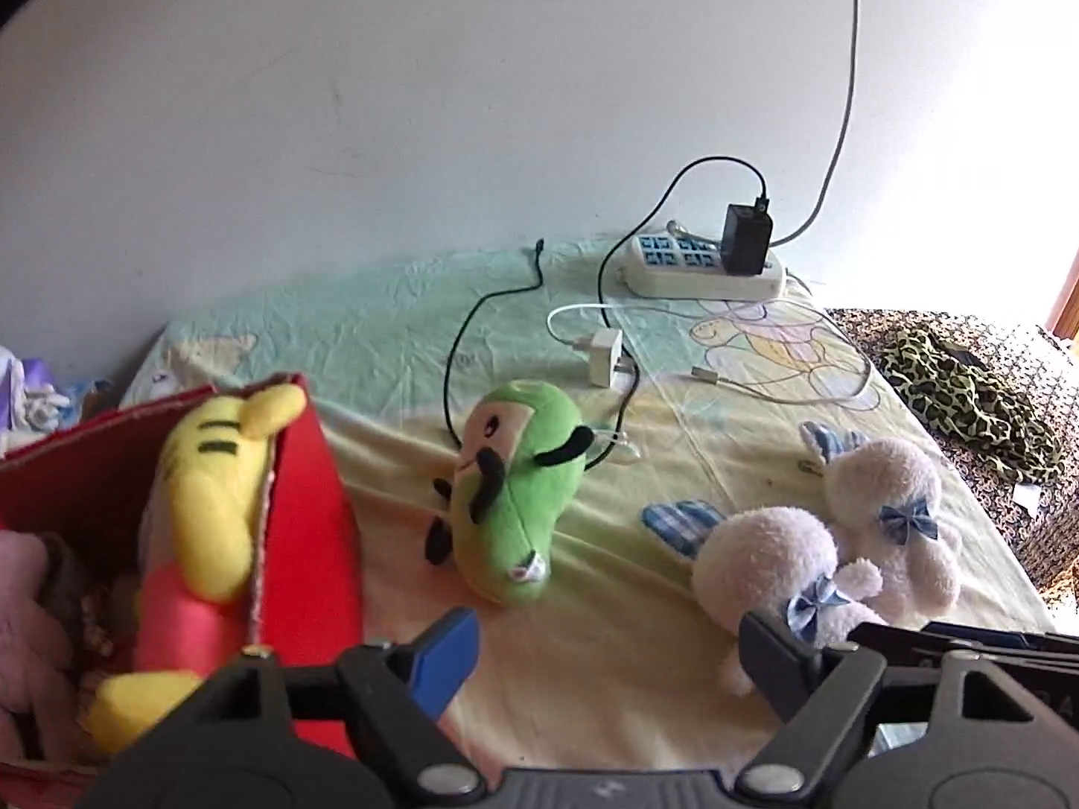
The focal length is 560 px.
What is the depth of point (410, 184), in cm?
52.4
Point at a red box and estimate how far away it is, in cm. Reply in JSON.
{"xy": [313, 539], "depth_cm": 22.8}
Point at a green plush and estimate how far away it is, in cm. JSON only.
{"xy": [514, 502], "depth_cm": 28.3}
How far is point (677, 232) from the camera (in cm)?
58.7
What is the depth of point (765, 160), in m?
0.61
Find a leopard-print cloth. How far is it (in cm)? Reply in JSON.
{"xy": [961, 383], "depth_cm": 64.2}
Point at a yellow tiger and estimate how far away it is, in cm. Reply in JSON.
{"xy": [209, 509], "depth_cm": 15.7}
